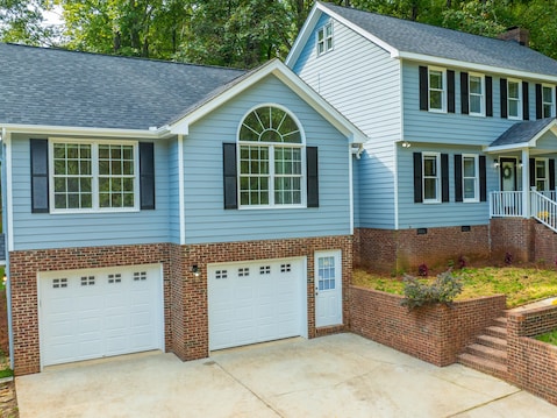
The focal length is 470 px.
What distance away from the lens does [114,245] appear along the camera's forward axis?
10.3 meters

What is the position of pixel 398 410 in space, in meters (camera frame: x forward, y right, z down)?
(7.49, 1.90, 3.19)

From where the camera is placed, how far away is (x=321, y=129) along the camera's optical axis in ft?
38.4

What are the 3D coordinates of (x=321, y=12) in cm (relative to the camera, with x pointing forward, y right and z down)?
(1758, 160, -729)

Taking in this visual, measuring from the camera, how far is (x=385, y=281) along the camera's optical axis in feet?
45.5

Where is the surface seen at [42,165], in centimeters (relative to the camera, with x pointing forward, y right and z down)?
(958, -471, -86)

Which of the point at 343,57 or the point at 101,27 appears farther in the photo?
the point at 101,27

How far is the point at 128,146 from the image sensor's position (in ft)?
34.7

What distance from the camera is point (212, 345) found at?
1070 centimetres

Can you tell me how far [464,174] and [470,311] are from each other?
7693 mm

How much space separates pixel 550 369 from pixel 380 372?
2.92 m

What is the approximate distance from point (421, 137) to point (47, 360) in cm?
1177

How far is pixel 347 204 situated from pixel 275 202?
2.03 metres

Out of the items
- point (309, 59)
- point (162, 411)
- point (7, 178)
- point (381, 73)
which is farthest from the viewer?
point (309, 59)

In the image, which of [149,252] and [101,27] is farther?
[101,27]

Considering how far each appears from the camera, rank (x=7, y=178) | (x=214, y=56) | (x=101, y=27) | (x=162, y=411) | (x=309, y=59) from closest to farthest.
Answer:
1. (x=162, y=411)
2. (x=7, y=178)
3. (x=309, y=59)
4. (x=214, y=56)
5. (x=101, y=27)

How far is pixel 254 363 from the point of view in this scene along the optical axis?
9833 millimetres

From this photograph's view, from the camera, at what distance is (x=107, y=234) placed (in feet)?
33.6

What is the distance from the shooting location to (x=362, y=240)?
16099 millimetres

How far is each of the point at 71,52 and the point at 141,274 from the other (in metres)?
6.75

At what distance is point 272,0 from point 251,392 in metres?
21.1

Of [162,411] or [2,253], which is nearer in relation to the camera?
[162,411]

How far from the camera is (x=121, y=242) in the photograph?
10356 millimetres
